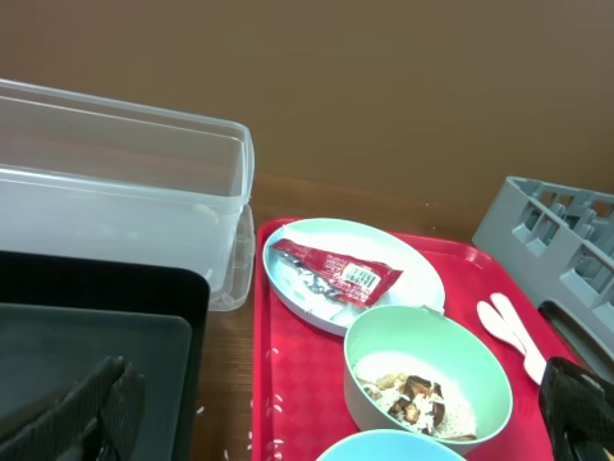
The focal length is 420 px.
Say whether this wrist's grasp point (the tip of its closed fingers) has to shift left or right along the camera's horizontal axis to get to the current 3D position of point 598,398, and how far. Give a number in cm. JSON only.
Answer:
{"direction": "right", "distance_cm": 4.5}

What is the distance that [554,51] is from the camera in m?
0.566

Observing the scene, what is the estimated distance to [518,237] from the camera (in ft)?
1.585

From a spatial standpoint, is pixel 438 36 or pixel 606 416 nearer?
pixel 606 416

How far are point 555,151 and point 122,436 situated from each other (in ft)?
2.423

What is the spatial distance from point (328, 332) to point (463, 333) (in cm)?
11.0

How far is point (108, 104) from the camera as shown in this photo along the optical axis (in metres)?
0.431

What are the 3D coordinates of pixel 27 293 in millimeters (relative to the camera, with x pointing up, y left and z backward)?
(-46, 200, -315)

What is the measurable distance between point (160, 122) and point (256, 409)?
0.306 m

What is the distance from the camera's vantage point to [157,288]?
0.327 metres

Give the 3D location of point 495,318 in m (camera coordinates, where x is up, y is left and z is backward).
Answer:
(-0.088, -0.190, -0.402)

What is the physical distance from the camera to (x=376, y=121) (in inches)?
23.57

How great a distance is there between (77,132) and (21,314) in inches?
8.15

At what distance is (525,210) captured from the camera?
19.00 inches

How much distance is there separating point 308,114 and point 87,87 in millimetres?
281

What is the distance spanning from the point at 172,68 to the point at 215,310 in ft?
1.127

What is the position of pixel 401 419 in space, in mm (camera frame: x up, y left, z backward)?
(-122, -61, -263)

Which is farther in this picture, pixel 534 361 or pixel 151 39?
pixel 151 39

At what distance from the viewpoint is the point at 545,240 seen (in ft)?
1.484

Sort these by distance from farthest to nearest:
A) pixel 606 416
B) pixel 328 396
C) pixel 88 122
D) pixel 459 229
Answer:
pixel 459 229
pixel 88 122
pixel 328 396
pixel 606 416

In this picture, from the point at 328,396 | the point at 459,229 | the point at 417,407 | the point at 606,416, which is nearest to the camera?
the point at 606,416

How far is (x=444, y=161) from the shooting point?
0.641 metres

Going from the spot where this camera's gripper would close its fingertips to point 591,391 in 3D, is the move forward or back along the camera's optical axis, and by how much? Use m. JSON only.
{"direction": "back", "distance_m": 0.023}

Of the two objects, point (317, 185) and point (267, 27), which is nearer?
point (267, 27)

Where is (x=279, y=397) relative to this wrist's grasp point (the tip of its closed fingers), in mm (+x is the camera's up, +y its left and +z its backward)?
(-82, 26, -195)

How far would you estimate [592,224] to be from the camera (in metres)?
0.574

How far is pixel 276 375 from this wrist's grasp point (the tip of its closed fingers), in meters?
0.225
